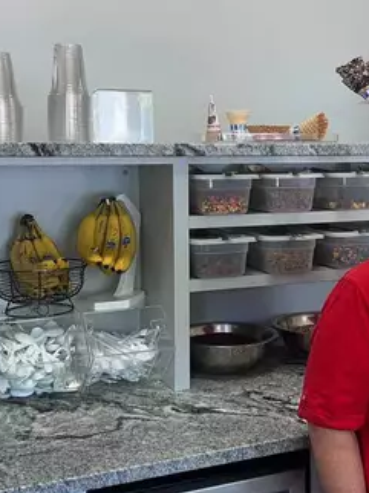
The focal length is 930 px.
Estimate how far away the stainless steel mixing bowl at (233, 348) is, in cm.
242.0
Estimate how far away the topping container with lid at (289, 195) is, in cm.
238.9
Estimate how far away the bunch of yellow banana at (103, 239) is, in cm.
235.7
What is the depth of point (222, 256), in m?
2.31
